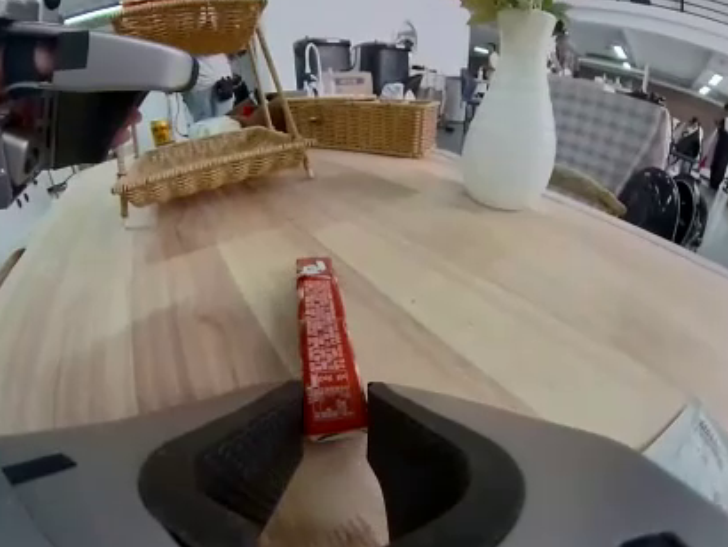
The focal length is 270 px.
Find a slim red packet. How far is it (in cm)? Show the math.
Pixel: (325, 338)
Edges: (301, 349), (352, 346)
Size in pixels = sqrt((352 - 301)^2 + (349 - 346)^2) = 51 px
Physical size: about 2.3 cm
Distance = focal length * physical size / size in pixels = 270 * 2.3 / 51 = 12.2 cm
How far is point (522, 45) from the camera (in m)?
0.184
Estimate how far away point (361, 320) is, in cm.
15.1
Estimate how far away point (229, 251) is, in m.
0.217
